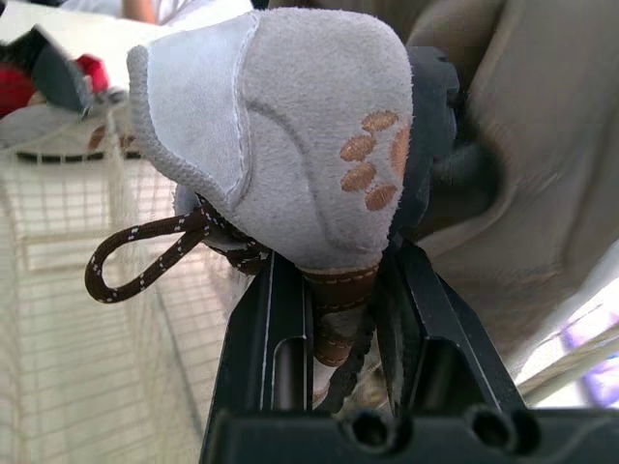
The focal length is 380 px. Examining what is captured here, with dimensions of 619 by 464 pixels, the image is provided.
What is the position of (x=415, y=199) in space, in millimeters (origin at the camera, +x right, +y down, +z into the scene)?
(21, -6, 75)

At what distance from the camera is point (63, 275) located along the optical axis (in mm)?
273

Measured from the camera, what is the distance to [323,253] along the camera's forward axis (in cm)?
6.5

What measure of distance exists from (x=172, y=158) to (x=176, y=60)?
0.057 ft

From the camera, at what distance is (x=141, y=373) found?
0.789 feet

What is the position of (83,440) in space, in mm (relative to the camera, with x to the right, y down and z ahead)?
(-129, 118, 209)

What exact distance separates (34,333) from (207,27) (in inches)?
10.18

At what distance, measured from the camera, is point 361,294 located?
74 mm

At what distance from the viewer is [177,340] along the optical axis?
0.262m

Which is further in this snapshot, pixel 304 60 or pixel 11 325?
pixel 11 325

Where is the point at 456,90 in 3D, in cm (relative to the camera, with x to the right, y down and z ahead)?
(2.9, -2.8, 7.4)

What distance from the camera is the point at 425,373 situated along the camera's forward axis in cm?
6.4

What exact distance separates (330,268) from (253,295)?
0.014 m

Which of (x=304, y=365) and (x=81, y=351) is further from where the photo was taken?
(x=81, y=351)

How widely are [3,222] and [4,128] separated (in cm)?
9.0

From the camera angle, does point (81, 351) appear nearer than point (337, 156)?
No

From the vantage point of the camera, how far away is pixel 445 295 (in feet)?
0.219

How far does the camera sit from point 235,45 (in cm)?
6.2

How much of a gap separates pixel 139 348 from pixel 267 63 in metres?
0.244

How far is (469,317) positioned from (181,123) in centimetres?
6.0

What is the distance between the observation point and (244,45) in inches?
2.43
